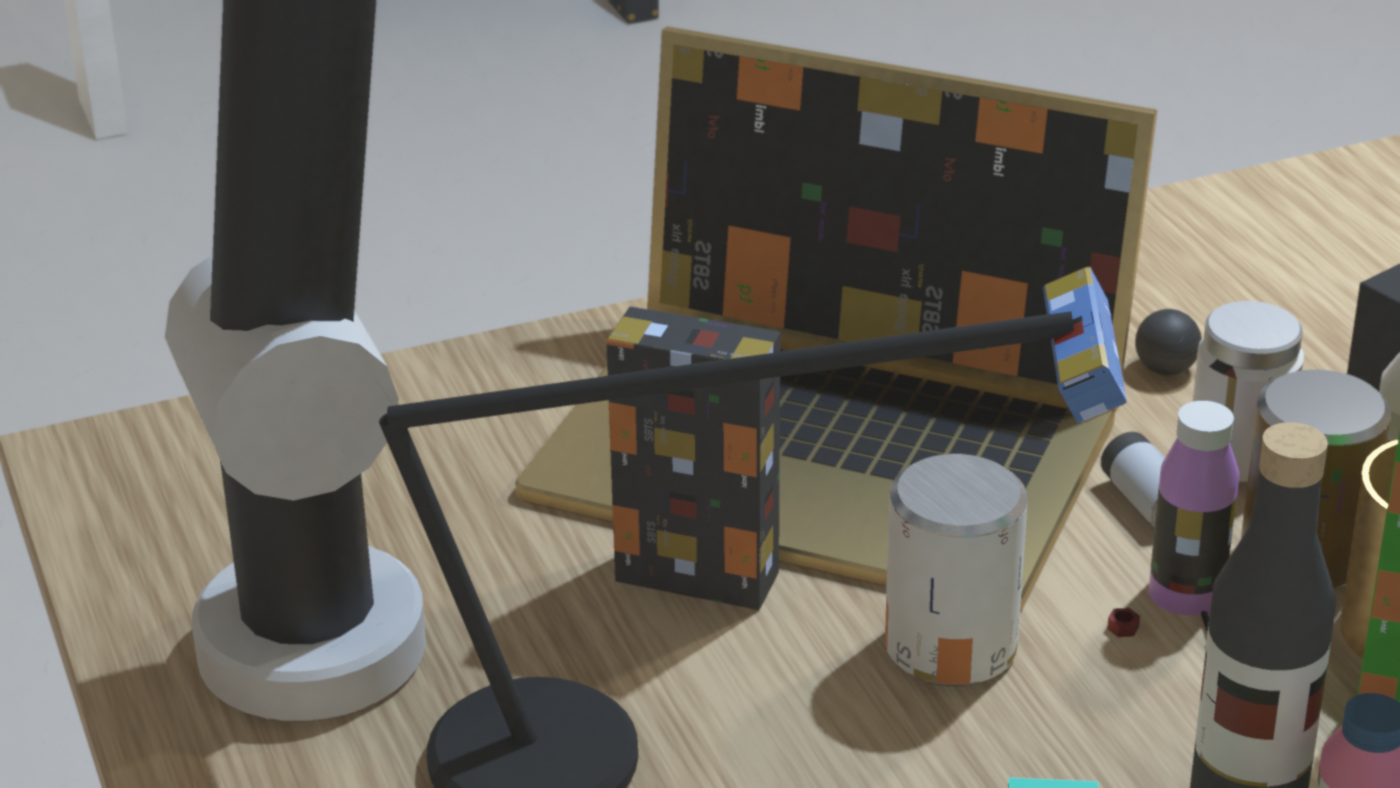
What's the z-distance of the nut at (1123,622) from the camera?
Around 1.53m.

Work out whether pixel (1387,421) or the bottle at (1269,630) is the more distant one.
Pixel (1387,421).

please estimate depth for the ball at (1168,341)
Around 1.73m.

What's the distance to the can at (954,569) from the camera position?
Around 1.45m.

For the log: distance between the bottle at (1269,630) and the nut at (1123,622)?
Around 0.22m.

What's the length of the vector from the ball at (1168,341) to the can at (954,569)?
Around 0.35m.

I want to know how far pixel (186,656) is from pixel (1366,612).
Around 0.66m.

